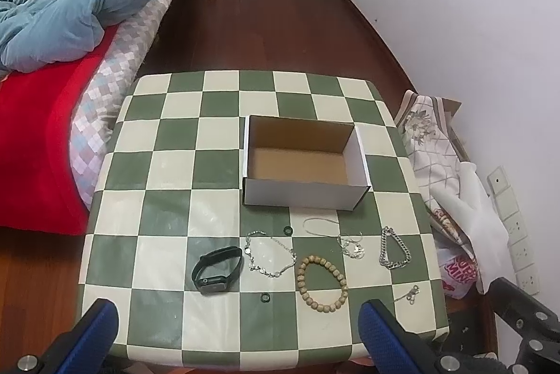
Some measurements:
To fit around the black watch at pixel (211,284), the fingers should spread 2.8 inches.
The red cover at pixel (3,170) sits 19.9 inches from the camera.
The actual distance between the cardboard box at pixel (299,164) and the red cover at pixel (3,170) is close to 25.4 inches.
